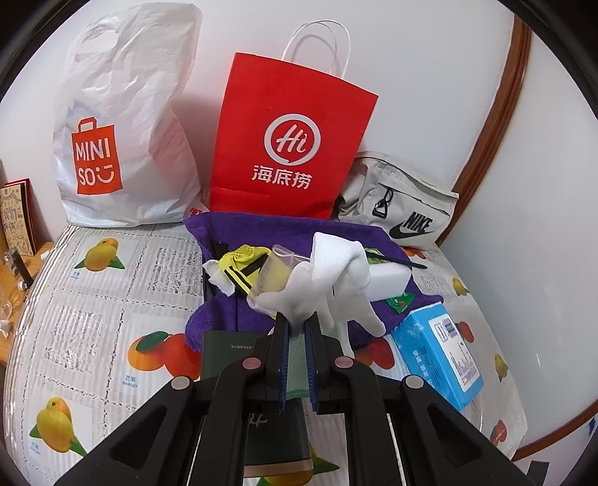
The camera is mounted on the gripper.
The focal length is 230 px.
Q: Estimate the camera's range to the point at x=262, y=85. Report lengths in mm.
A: roughly 245 mm
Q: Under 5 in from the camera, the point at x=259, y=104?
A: no
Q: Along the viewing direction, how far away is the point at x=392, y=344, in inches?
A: roughly 11.5 in
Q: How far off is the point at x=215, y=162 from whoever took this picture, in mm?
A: roughly 318 mm
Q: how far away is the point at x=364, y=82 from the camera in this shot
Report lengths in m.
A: roughly 0.355 m
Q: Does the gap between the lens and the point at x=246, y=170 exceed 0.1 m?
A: yes
